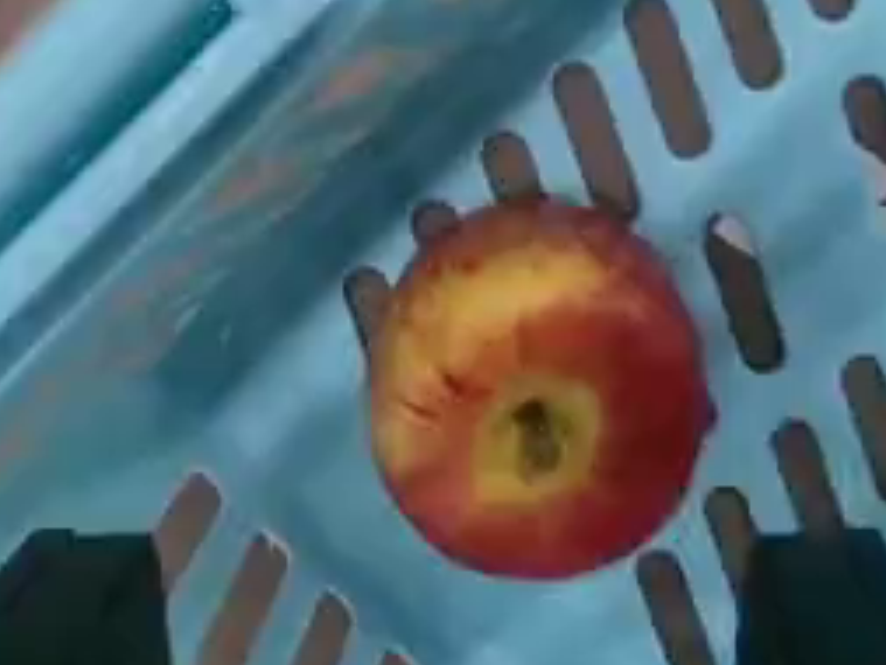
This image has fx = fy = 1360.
Could you tell me the width of the red apple at (544, 411)? (in centimeters) Digits only. -> 6.2
